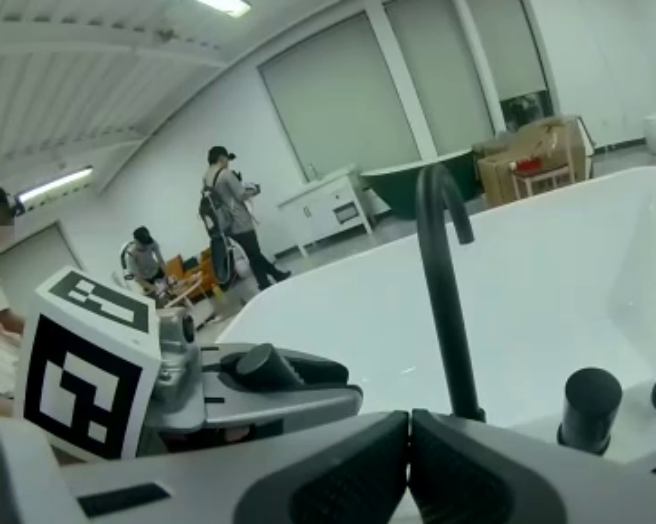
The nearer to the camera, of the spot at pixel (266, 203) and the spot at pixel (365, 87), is the spot at pixel (365, 87).
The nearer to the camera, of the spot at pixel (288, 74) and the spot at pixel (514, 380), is the spot at pixel (514, 380).
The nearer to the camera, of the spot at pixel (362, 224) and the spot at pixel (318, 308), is the spot at pixel (318, 308).
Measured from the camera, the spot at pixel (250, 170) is 13.0 feet away.
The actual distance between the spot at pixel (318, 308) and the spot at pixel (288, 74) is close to 11.6 feet.
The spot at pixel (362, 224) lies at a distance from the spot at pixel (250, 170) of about 5.9 feet.
